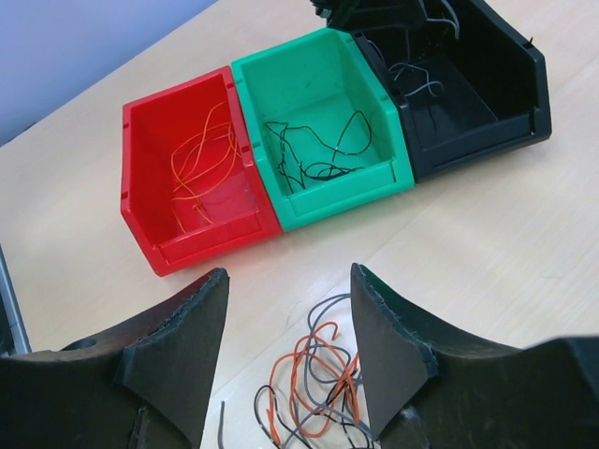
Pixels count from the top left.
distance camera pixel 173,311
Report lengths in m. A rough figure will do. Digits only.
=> 0.10
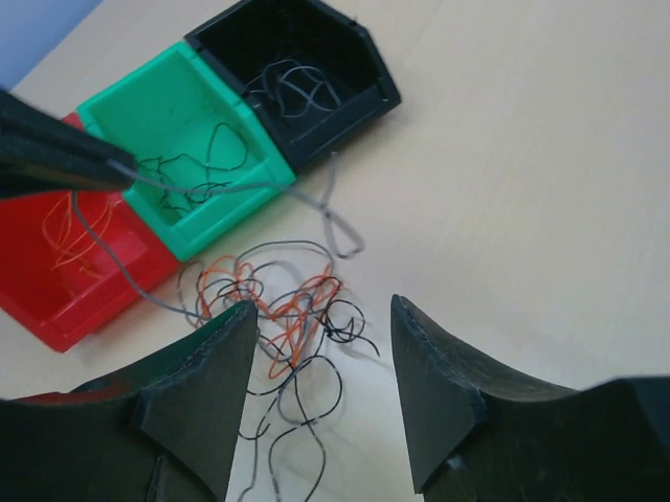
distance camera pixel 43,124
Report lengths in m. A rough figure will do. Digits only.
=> 0.14
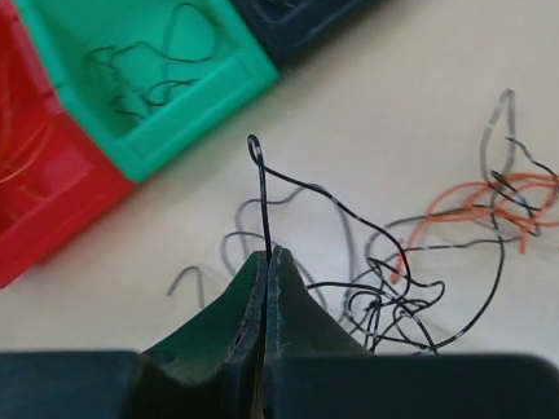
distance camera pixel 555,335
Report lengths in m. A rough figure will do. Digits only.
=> 0.25
